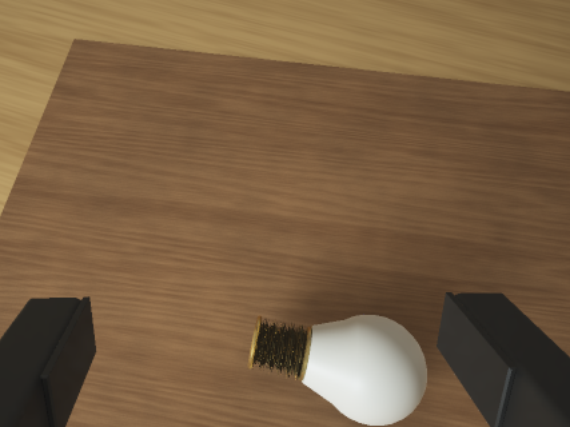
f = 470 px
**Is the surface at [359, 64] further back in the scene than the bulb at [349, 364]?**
yes

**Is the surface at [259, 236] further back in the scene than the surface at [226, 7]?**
no

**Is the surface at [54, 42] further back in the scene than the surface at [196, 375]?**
yes

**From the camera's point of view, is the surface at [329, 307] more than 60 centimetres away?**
no

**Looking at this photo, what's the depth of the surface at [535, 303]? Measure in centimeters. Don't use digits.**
twenty-seven centimetres

